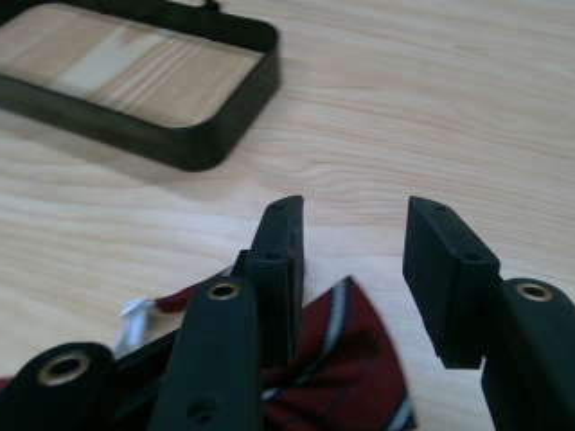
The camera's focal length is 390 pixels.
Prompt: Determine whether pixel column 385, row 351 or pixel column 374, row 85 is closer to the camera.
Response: Pixel column 385, row 351 is the nearer one.

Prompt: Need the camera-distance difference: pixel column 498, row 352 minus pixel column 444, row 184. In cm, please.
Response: -12.3 centimeters.

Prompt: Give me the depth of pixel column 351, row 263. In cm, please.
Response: It's roughly 17.0 centimeters from the lens.

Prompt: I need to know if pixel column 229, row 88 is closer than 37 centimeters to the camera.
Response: Yes.

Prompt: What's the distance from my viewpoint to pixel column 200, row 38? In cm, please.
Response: I'd say 26.0 centimeters.

